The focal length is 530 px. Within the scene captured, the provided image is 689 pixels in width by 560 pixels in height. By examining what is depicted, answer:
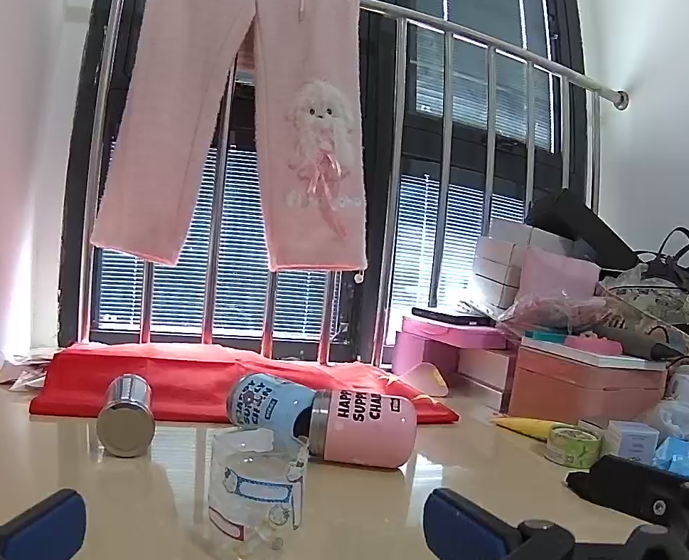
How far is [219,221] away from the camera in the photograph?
3.484 ft

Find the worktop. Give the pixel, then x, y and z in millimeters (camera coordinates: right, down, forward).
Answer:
(30, 457), at (-318, 175, 454)

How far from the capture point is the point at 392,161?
118.5cm

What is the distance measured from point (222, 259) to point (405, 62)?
0.622m

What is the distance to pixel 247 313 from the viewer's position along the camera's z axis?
1.128 m

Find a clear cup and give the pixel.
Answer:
(254, 499)

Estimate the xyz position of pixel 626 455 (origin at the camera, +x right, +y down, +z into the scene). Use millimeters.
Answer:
(365, 201, 581)

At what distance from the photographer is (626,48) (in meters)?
1.364

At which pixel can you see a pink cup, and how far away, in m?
(365, 428), 0.543 m

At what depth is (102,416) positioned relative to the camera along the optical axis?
1.615ft

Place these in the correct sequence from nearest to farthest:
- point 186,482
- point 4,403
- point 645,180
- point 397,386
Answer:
point 186,482
point 4,403
point 397,386
point 645,180

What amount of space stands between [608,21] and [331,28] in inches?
38.90

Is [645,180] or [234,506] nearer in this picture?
[234,506]

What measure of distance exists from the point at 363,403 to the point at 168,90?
2.358 ft

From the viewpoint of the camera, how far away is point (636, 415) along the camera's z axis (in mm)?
753

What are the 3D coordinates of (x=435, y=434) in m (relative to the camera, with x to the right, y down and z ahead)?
(0.133, 0.214, 0.729)

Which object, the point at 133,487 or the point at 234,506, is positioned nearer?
the point at 234,506

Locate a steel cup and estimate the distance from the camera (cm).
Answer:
(126, 418), 50.1 cm

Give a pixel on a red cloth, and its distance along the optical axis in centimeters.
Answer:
(187, 378), 77.5 centimeters

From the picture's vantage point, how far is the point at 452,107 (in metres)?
1.219

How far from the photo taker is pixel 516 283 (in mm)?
1079

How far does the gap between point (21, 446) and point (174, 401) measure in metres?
0.253

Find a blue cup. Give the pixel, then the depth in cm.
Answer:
[258,400], 58.0 cm
